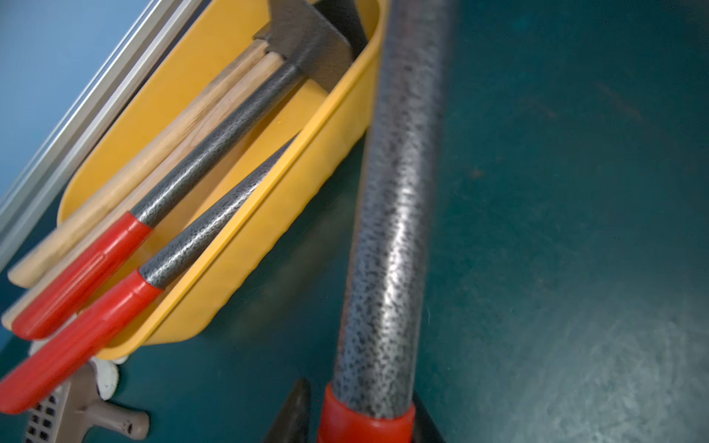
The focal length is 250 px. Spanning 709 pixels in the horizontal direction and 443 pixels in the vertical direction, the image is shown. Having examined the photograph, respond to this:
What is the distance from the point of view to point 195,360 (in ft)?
0.781

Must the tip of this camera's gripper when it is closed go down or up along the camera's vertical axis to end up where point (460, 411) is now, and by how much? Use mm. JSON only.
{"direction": "down", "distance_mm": 51}

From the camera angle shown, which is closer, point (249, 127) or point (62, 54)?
point (249, 127)

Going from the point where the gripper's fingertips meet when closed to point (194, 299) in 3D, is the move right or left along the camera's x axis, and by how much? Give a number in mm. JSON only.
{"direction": "left", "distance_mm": 119}

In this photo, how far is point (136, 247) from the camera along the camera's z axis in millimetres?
210

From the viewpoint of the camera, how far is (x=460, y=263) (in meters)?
0.181

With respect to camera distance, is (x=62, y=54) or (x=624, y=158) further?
(x=62, y=54)

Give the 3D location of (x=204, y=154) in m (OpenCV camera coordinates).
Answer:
(-0.132, -0.074, 0.224)

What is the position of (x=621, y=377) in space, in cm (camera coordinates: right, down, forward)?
(15.2, 7.1, 13.8)

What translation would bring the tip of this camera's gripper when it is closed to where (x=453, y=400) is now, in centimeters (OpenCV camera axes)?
(6.7, 4.6, 6.5)

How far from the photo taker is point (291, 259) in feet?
0.755

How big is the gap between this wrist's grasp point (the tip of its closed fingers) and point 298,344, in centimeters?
12.2

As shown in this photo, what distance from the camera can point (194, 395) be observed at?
22.8cm

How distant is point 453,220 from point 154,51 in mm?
392

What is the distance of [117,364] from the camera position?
26.7 centimetres

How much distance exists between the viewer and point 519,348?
0.157 meters

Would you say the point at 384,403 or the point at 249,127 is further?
the point at 249,127

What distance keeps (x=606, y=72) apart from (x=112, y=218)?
0.410 metres

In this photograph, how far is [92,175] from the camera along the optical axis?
282 millimetres

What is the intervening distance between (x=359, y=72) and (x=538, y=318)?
0.609 ft

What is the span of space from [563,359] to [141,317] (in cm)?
29.5

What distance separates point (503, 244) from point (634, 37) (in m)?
0.174

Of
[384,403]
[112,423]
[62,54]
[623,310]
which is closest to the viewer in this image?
[384,403]

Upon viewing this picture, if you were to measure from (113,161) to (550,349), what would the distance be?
44.8 centimetres

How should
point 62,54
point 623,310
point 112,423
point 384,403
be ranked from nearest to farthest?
1. point 384,403
2. point 623,310
3. point 112,423
4. point 62,54

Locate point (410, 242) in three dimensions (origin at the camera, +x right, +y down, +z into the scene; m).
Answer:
(0.018, 0.001, 0.074)

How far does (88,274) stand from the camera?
0.193 m
